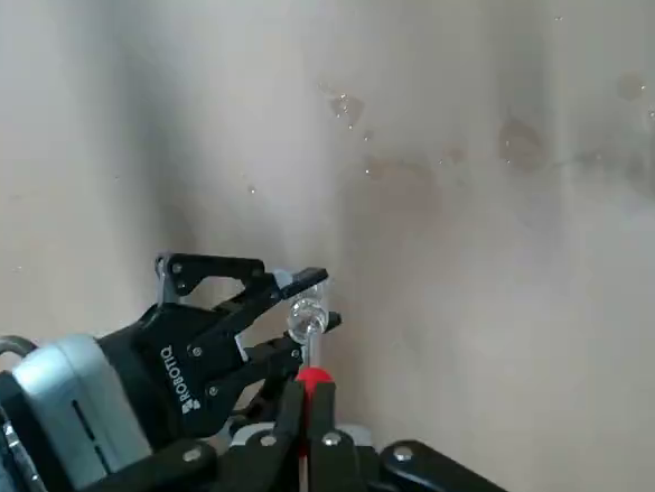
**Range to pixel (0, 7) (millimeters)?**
501 mm.

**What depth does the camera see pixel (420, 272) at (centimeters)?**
39.3 cm.

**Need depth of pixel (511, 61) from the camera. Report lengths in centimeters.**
32.6 cm.

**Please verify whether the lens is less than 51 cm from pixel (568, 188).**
Yes.

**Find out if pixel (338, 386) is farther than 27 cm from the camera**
Yes.

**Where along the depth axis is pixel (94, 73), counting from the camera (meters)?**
0.474 m.

